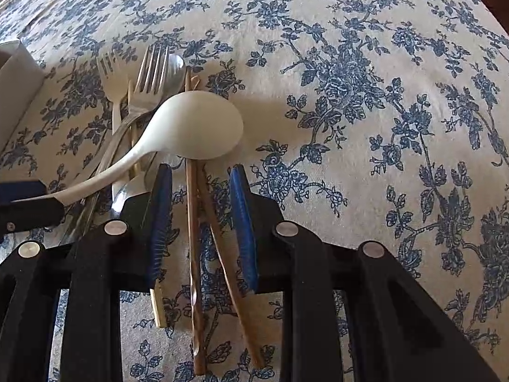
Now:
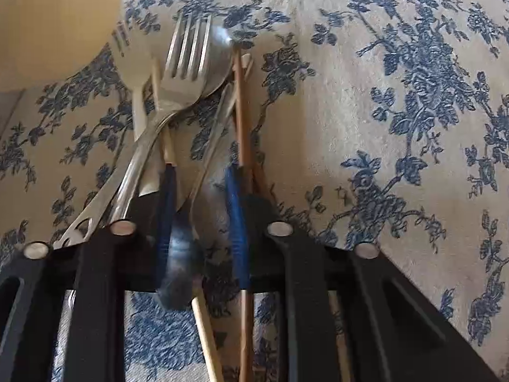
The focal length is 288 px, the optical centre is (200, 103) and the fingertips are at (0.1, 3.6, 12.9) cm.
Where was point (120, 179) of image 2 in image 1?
[98, 163]
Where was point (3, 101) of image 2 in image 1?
[13, 111]
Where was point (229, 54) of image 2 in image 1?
[181, 75]
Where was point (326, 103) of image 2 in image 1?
[249, 108]
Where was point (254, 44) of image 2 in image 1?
[203, 69]
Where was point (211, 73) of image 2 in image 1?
[167, 88]
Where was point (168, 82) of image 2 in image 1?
[137, 95]
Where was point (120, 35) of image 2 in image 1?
[107, 64]
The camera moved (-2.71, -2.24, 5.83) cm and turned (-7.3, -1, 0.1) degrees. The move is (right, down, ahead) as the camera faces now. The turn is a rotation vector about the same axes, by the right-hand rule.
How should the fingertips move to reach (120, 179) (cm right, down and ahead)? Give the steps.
Match in image 1: (98, 163)
Lens distortion: small
Without the rotation = (98, 163) rotated by (7.3, 1, -0.1) degrees = (105, 125)
Disparity in y = 125 - 179 = -54 px
Pixels from centre = 125 - 103 = 22 px
Depth = (focal length · move down - pixels from centre · move ahead) / disparity = (288 · (-2.24) - 22 · 5.83) / (-54) = (-645.12 - 128.26) / (-54) = -773.38 / (-54) = 14.3 cm
Right of the camera ≈ -4.2 cm
Down from the camera ≈ 4.0 cm
Offset = (right, down, depth) - fingertips = (-4.2, 4.0, 14.3) - (0.1, 3.6, 12.9) = (-4.3, 0.4, 1.4) cm
Between the fingers? maybe
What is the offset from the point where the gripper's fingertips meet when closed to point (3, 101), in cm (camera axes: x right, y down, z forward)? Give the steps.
Match in image 1: (13, 111)
Lens distortion: too large to triangulate
Depth ≈ 19.4 cm
Right of the camera ≈ -16.1 cm
Down from the camera ≈ -0.2 cm
Offset = (right, down, depth) - fingertips = (-16.1, -0.2, 19.4) - (0.1, 3.6, 12.9) = (-16.2, -3.8, 6.5) cm
Between the fingers? no
